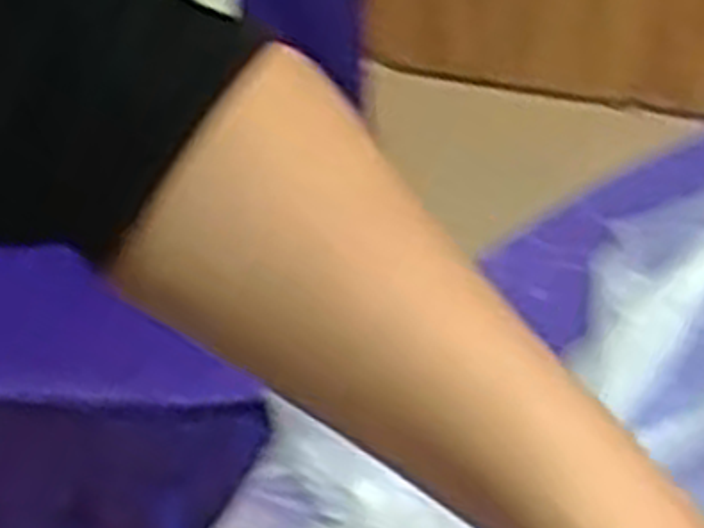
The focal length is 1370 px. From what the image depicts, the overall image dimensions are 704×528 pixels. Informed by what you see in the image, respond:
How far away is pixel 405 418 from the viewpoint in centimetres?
35.2

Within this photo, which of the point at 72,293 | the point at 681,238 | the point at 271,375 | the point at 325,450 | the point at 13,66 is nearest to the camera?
the point at 13,66

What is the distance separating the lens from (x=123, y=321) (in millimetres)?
1184

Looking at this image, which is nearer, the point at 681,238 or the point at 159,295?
the point at 159,295

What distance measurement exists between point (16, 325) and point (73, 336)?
0.05 m

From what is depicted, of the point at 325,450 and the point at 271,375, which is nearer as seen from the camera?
the point at 271,375

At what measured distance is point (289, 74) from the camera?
1.263 ft

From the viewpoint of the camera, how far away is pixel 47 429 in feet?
4.15

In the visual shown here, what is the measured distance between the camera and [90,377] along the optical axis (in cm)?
121.0

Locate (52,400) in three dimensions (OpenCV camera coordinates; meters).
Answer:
(-0.262, 0.120, 1.232)

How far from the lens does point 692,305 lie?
2.469 feet

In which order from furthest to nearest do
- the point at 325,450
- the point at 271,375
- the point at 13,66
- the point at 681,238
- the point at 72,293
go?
the point at 72,293
the point at 681,238
the point at 325,450
the point at 271,375
the point at 13,66

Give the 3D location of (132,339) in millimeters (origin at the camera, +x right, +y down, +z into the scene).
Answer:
(-186, 65, 1185)

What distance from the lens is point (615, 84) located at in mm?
2374

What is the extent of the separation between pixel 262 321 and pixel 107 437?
35.58 inches

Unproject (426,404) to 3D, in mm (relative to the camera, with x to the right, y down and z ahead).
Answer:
(19, 36, 346)

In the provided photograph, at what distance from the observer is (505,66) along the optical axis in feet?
7.81

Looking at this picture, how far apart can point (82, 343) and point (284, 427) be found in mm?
541

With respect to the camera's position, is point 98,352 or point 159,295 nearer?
point 159,295

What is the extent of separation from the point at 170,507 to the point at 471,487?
3.215 ft

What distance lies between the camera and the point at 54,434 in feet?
4.17

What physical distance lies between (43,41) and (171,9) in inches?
1.47

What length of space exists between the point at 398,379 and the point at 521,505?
0.05 metres
